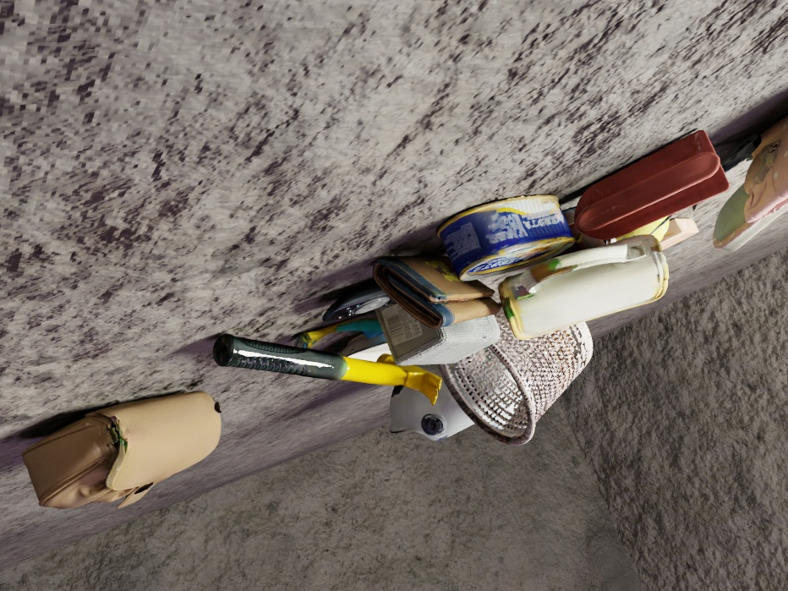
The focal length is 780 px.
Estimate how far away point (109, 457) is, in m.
0.814
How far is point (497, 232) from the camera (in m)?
0.702
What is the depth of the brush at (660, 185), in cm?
74.8
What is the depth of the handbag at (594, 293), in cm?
76.0
